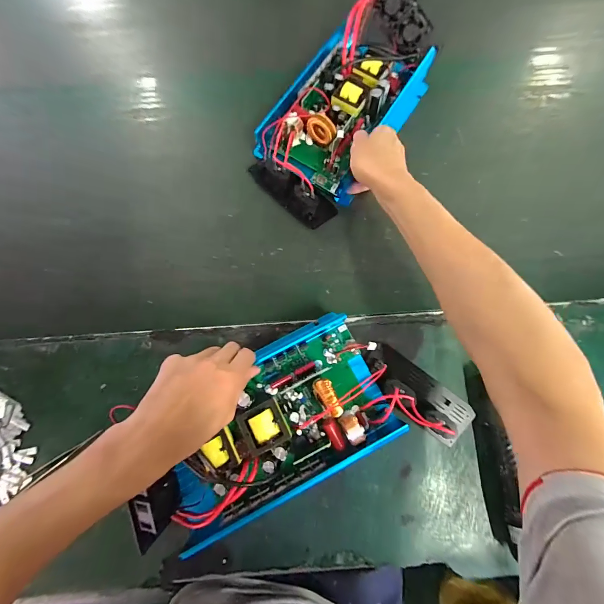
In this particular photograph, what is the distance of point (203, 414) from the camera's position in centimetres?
27.8

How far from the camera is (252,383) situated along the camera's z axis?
0.372m

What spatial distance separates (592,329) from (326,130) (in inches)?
17.34

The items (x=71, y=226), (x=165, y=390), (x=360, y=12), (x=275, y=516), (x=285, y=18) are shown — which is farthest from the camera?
(x=285, y=18)

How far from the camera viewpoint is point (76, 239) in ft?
2.429

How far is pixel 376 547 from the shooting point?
0.356 m

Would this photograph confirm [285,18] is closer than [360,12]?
No

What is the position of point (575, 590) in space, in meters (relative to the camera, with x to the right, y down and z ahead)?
(0.149, 0.157, 0.171)

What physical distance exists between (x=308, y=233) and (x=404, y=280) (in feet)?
0.499

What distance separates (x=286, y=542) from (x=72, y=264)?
2.448 ft

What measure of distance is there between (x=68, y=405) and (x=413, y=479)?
428 millimetres

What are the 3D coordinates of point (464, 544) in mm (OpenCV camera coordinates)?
(184, 276, 356)

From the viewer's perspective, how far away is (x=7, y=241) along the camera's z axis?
1.956 feet

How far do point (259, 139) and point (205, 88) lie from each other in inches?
31.88

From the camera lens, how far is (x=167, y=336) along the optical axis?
413mm

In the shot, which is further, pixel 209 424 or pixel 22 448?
pixel 22 448

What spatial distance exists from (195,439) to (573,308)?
491mm

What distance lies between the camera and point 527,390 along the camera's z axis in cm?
23.6

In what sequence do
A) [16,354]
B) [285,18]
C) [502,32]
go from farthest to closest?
[285,18], [502,32], [16,354]

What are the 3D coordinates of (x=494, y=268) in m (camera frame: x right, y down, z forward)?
(0.160, -0.028, 0.261)

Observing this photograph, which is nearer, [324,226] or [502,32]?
[324,226]

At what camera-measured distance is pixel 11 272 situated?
24.36 inches

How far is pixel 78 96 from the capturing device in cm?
68.0
